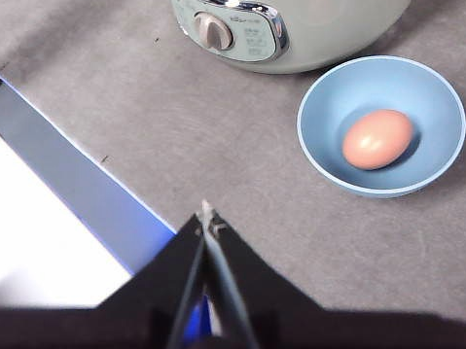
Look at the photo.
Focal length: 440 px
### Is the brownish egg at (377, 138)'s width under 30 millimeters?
No

